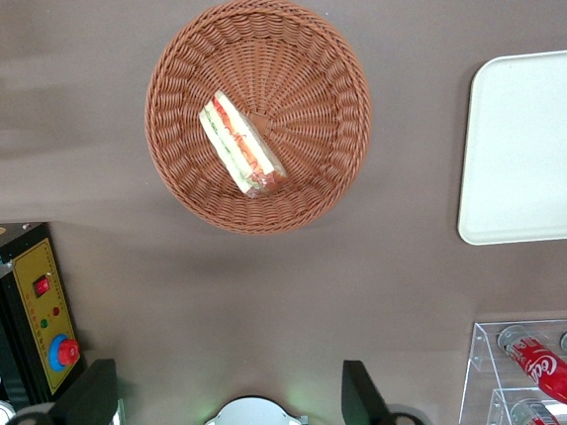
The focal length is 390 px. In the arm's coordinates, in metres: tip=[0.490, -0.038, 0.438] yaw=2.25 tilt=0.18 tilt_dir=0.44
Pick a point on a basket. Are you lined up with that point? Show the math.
Basket: pixel (337, 168)
Going straight down, the gripper lands at: (263, 181)
Offset right in the picture ≈ 0.104 m
Offset up in the picture ≈ 0.024 m
Picture right, in the arm's axes = (cos(yaw), sin(yaw)) = (cos(2.25), sin(2.25)) = (-0.628, 0.778)
Picture up, in the arm's axes = (-sin(yaw), cos(yaw)) = (-0.778, -0.628)
Move = offset right × picture right + offset up × picture up = 0.104 × (-0.628, 0.778) + 0.024 × (-0.778, -0.628) = (-0.084, 0.066) m
Target = tip + move = (0.490, -0.038) + (-0.084, 0.066) = (0.406, 0.028) m
Distance to move = √((-0.084)² + 0.066²) = 0.107 m
Lined up (within 0.02 m)? 0.107 ≥ 0.02, so no
